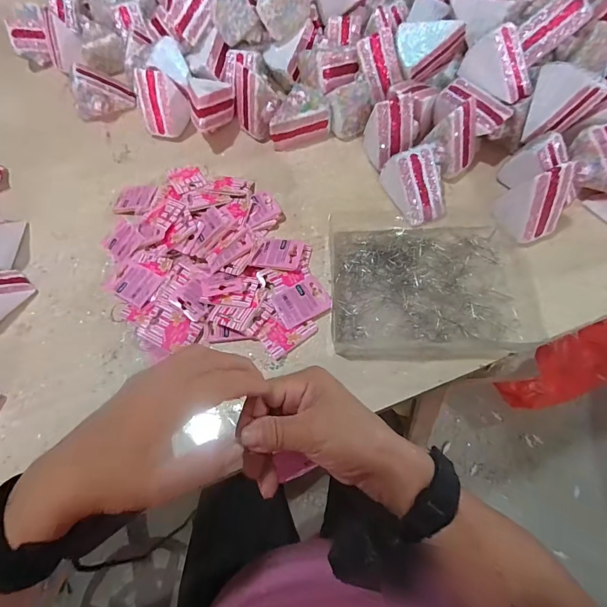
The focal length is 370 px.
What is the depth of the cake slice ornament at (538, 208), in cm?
43.6
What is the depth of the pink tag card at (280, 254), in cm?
45.8
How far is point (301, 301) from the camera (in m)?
0.435
